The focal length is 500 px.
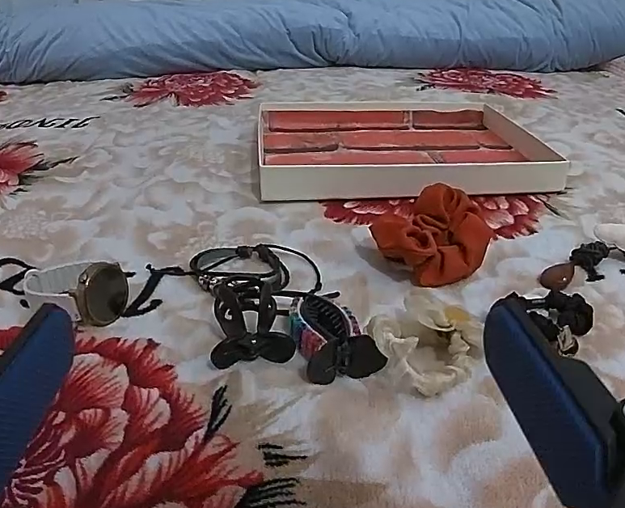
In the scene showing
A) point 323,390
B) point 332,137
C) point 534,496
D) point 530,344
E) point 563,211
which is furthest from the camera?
point 332,137

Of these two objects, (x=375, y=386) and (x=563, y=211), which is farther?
(x=563, y=211)

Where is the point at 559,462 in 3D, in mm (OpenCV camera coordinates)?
(46, 40, 79)

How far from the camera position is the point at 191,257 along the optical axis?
0.391 metres

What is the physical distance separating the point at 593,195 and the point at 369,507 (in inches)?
17.36

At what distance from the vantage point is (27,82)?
3.268ft

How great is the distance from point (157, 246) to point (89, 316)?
10.9 cm

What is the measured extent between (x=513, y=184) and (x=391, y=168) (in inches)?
5.38

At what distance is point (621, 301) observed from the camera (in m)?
0.326

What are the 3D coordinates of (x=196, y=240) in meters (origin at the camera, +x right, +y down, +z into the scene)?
(-0.097, -0.010, 0.415)

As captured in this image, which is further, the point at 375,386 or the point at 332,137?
the point at 332,137

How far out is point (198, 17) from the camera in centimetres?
99.8

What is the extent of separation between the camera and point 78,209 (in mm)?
452

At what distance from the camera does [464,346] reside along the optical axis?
0.899 ft

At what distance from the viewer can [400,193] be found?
0.482 meters

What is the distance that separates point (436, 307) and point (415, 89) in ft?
2.231

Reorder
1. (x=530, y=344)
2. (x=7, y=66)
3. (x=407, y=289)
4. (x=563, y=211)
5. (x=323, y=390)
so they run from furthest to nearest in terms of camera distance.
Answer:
(x=7, y=66) → (x=563, y=211) → (x=407, y=289) → (x=323, y=390) → (x=530, y=344)

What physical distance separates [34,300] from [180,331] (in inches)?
4.18

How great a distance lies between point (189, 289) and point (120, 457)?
160 mm

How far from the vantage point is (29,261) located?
0.367 m

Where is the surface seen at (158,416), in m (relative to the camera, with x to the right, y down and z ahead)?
(-0.079, 0.088, 0.246)

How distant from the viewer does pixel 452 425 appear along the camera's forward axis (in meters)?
0.242

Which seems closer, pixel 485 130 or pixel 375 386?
pixel 375 386
